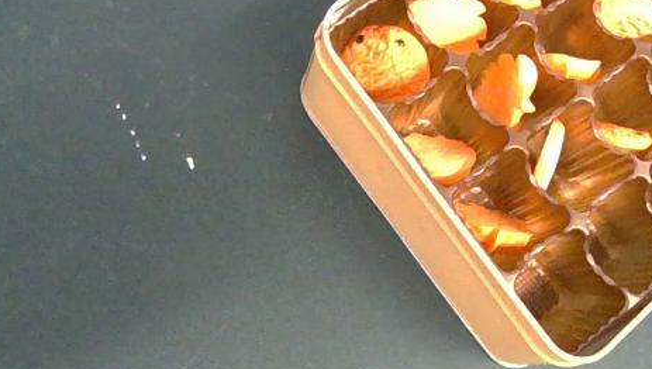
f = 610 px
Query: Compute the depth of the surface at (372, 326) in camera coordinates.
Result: It's roughly 0.277 m from the lens.
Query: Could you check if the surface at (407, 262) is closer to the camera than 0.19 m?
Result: No
